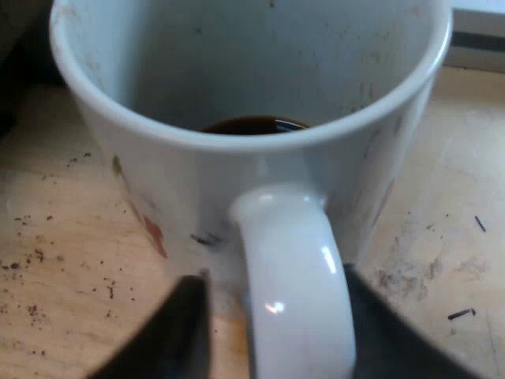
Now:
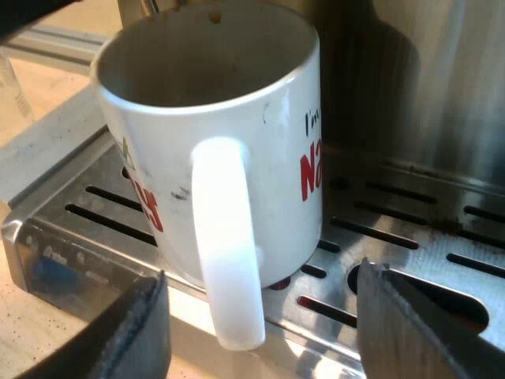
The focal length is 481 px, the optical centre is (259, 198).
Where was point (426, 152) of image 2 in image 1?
out of view
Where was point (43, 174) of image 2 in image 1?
out of view
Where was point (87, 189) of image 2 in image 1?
out of view
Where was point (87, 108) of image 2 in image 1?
out of view
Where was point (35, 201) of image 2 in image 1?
out of view
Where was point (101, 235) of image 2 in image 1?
out of view
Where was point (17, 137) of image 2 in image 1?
out of view
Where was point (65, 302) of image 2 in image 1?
out of view
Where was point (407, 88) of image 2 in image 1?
out of view
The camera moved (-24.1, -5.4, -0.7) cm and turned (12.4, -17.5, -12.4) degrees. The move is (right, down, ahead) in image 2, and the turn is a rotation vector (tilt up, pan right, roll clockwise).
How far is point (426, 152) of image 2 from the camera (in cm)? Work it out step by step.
Same point in image 1: out of view, so can't triangulate
Estimated depth ≈ 25.0 cm
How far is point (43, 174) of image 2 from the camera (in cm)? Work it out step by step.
Same point in image 1: out of view, so can't triangulate
Estimated depth ≈ 29.8 cm
